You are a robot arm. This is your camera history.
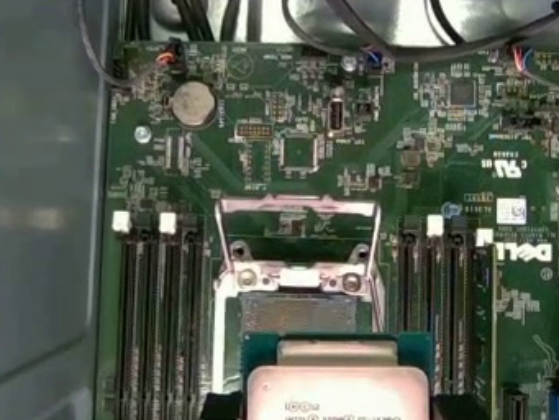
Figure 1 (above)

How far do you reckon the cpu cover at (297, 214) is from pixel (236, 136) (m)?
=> approx 0.045 m
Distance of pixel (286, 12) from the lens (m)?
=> It's about 0.280 m away.
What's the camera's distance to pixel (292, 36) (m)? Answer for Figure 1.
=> The camera is 0.310 m from pixel (292, 36).
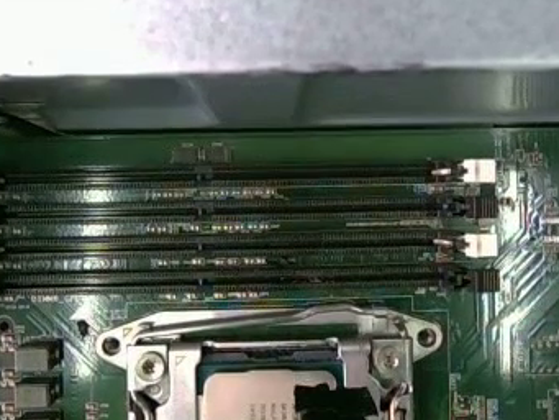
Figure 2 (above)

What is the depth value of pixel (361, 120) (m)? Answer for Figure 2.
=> 0.189 m or so.
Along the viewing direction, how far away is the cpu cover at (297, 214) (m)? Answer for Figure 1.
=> That's 0.296 m.
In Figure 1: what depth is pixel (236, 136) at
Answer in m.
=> It's about 0.297 m away.
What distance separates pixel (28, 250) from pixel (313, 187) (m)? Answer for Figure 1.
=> Straight line: 0.125 m.
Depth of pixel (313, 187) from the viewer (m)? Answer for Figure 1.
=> Around 0.295 m.
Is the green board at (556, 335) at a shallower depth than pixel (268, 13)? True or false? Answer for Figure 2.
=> False.
